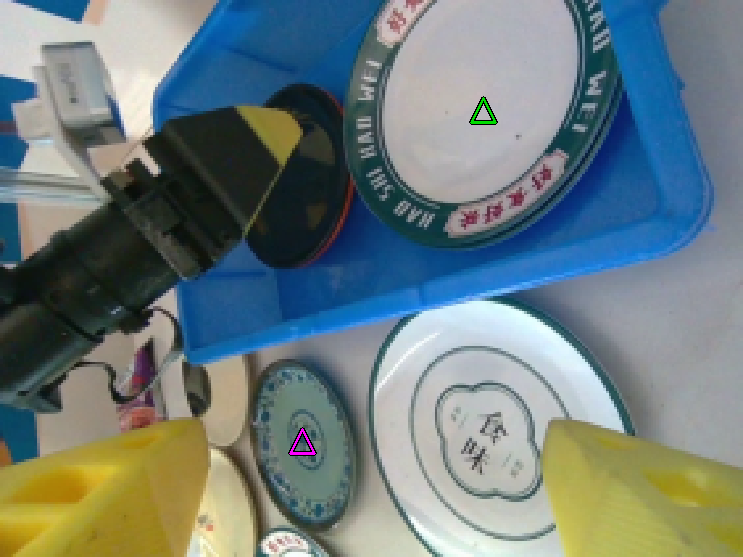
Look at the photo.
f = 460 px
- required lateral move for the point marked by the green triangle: Right.
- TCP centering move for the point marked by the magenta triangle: Left: 65 mm / down: 250 mm.
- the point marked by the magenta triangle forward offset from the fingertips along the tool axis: 238 mm.
